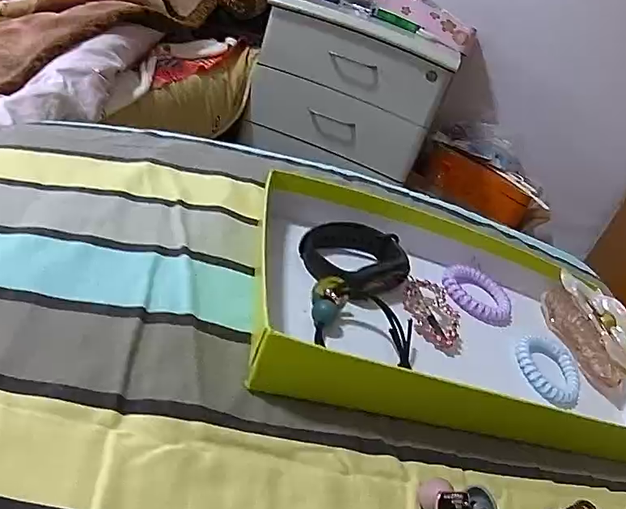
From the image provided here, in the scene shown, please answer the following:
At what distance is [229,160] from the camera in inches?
14.71

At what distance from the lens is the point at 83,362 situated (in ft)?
0.608

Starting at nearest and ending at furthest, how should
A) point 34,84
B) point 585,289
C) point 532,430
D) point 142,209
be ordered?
point 532,430
point 142,209
point 585,289
point 34,84

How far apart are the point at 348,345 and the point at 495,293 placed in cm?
14.8

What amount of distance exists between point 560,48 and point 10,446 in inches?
60.31

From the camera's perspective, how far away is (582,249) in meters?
1.451

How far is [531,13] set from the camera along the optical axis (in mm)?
1215

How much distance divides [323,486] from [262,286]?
86 mm

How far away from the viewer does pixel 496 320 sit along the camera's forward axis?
0.309 metres

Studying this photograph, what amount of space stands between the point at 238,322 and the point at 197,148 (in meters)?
0.192

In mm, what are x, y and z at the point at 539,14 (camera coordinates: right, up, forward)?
(650, 729, 1210)

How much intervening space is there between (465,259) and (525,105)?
1204mm

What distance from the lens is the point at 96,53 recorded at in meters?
0.666

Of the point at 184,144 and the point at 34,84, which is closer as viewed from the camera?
the point at 184,144

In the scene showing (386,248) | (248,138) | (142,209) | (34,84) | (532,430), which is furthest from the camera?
(248,138)

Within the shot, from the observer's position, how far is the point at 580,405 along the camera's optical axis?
0.930ft

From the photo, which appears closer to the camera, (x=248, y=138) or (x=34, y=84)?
(x=34, y=84)

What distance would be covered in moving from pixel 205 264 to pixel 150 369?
80 mm

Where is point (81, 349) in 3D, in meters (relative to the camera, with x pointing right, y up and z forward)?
(-0.097, -0.037, 0.191)

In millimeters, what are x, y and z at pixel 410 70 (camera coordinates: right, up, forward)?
(203, 384, 963)

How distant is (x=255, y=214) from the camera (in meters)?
0.319

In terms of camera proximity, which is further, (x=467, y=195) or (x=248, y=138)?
(x=467, y=195)

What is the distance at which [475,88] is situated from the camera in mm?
1361
